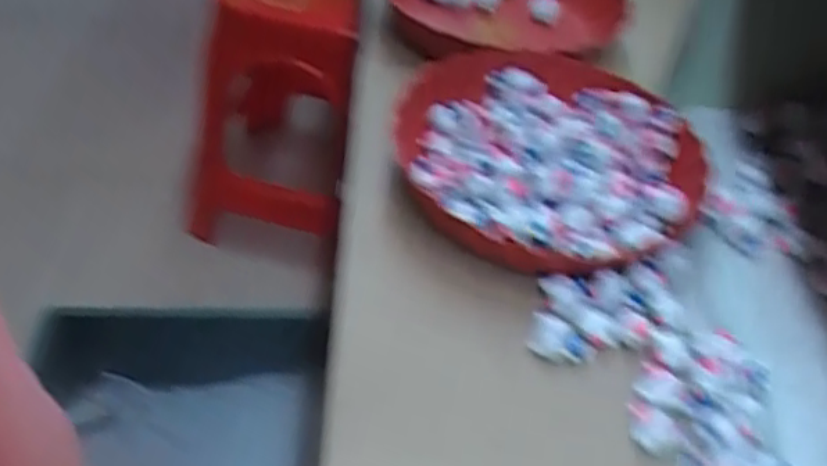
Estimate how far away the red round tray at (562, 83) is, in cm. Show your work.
Opposite edges: (396, 156), (707, 158)
Actual size ≈ 24.2 cm
Apparent size = √((707 - 396)² + (158 - 156)²) = 311 px
Focal length ≈ 820 px
Distance from the camera = focal length × actual size / apparent size = 820 × 24.2 / 311 = 63.8 cm
